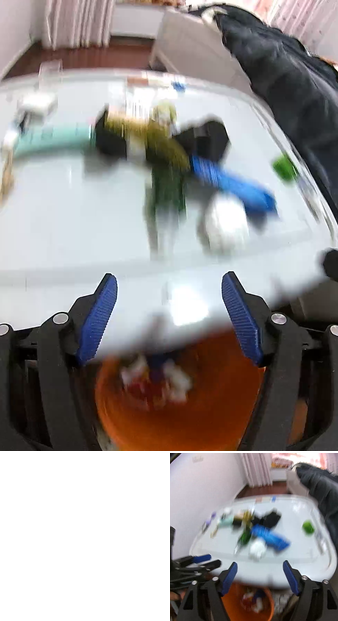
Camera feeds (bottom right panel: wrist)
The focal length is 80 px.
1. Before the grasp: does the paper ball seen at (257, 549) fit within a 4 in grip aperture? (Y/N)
Y
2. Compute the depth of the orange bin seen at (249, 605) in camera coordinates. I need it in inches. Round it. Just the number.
14
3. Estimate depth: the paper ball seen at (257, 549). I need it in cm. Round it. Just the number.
22
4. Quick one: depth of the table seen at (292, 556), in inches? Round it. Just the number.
8
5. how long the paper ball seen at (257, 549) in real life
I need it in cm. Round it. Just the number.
7
